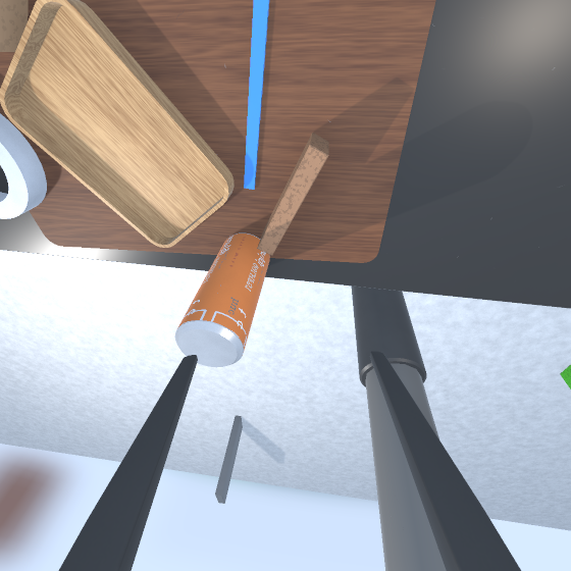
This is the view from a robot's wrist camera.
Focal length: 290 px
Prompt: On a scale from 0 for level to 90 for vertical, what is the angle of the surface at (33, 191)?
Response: Approximately 89°.

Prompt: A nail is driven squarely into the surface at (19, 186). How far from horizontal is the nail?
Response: Approximately 89°.

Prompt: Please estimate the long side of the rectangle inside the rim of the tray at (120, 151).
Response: Approximately 16 centimeters.

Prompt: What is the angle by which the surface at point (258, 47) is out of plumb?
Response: Approximately 90°.

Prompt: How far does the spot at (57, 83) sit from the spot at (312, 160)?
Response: Approximately 22 centimeters.

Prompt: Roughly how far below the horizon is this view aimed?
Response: Approximately 50°.

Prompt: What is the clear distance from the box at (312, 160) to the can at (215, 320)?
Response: Approximately 1 centimeter.

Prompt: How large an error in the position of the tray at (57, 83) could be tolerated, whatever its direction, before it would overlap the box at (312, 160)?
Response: Approximately 4 centimeters.

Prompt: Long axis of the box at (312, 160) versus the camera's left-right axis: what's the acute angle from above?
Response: Approximately 64°.

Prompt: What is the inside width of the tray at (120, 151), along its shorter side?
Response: Approximately 11 centimeters.

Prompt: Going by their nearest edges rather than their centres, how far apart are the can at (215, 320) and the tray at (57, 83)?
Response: Approximately 3 centimeters.

